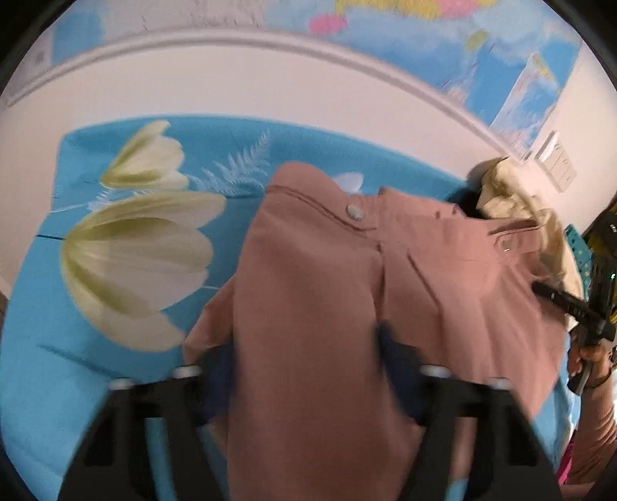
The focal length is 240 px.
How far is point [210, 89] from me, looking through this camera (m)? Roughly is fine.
0.20m from the camera.
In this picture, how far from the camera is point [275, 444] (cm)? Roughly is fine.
Around 8cm.
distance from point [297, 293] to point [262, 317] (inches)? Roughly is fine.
Close to 1in.
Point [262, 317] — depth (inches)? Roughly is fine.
It's about 5in away.
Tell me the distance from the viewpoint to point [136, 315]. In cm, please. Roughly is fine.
I'd say 13cm.
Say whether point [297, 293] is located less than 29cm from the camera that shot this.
Yes
